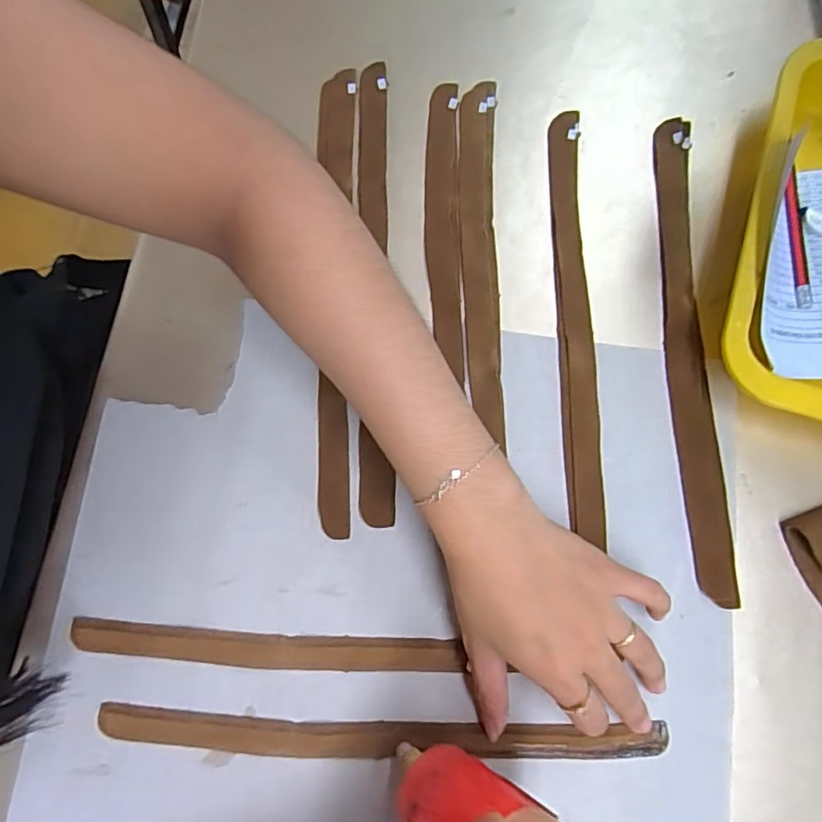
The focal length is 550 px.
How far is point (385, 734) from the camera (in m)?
0.31
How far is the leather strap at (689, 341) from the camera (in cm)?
36.1
